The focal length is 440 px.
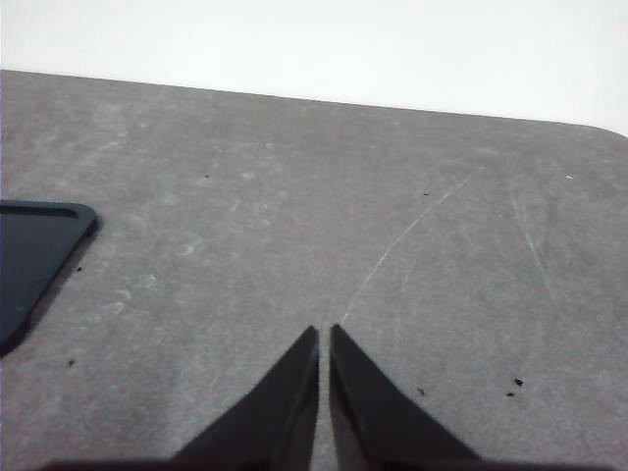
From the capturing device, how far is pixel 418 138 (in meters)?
0.59

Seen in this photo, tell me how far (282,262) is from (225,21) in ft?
1.45

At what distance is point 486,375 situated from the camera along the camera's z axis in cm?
26.8

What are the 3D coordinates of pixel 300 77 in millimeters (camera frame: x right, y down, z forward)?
(-32, -237, 666)

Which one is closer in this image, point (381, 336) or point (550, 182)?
point (381, 336)

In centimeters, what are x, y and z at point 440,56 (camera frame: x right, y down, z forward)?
(17.3, -26.2, 65.3)

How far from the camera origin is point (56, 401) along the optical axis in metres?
0.23

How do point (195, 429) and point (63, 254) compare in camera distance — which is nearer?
point (195, 429)

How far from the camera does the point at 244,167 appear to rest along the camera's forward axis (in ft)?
1.53

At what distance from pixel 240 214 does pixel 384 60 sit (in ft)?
1.29

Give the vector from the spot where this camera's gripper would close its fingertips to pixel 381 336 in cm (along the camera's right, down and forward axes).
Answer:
(3.7, 3.6, 16.3)

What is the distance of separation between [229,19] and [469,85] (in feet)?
1.20

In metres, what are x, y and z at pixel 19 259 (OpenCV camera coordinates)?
(-0.207, 0.017, 0.304)

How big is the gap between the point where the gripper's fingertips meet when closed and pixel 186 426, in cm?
13.7

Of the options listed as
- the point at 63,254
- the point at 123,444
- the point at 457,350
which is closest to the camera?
the point at 123,444

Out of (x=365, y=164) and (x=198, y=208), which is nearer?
(x=198, y=208)

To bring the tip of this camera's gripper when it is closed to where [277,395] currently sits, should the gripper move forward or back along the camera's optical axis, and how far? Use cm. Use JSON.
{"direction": "back", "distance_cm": 3.9}

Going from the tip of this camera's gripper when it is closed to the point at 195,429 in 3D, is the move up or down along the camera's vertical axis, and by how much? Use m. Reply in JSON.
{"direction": "down", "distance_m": 0.067}

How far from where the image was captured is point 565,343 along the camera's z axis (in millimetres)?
298

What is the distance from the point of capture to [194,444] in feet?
0.23

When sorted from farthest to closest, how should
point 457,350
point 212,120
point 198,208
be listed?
point 212,120 > point 198,208 > point 457,350

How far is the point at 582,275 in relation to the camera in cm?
36.7

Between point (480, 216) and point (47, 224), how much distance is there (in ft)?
1.23

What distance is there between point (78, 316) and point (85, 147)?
25.8 centimetres

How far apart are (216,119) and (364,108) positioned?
0.23 meters

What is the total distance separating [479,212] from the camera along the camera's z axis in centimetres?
44.0

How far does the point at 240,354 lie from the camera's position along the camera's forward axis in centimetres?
26.1
